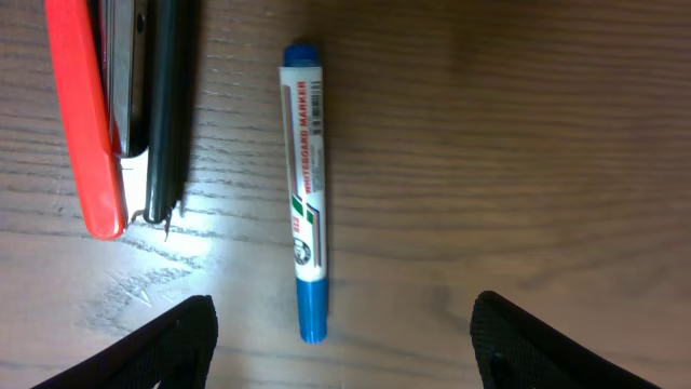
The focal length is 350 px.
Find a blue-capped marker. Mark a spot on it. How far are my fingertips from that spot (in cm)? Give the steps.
Where the fingertips would meet: at (341, 321), depth: about 9.5 cm
Blue-capped marker: at (300, 70), depth: about 12.7 cm
Forward = object depth - fingertip depth = 12.7 - 9.5 = 3.2 cm
Right of the fingertips: about -1.5 cm
Down from the fingertips: about -7.9 cm
Straight-line distance = sqrt(forward^2 + right^2 + down^2) = sqrt(3.2^2 + (-1.5)^2 + (-7.9)^2) = 8.7 cm
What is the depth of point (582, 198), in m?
0.181
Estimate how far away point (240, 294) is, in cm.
17.7
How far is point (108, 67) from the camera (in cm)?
11.7
